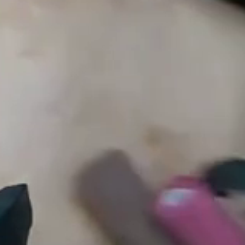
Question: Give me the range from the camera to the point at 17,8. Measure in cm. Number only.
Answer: 45.4

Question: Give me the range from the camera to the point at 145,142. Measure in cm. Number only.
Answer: 42.3

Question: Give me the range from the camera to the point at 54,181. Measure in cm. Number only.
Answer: 37.5

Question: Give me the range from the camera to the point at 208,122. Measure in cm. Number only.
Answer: 45.9

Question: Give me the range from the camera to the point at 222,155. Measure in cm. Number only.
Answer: 44.5

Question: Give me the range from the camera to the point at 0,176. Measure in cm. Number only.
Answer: 36.2

